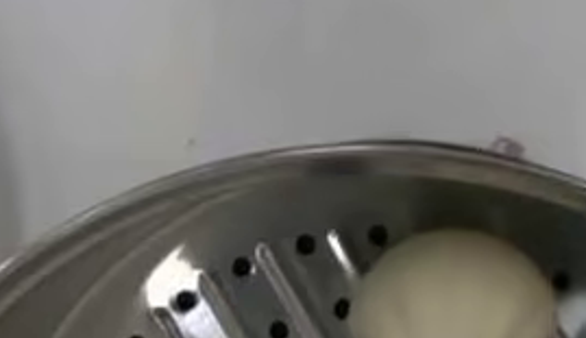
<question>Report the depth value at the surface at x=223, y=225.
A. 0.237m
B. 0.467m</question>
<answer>A. 0.237m</answer>
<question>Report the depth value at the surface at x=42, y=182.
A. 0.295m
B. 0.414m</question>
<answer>B. 0.414m</answer>
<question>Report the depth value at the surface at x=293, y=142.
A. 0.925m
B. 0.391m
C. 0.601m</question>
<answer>B. 0.391m</answer>
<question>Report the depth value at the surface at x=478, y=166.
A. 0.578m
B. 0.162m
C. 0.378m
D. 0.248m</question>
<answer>B. 0.162m</answer>
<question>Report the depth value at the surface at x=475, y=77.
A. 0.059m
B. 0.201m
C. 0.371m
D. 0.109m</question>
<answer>C. 0.371m</answer>
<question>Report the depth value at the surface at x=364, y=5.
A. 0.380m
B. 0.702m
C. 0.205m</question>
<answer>A. 0.380m</answer>
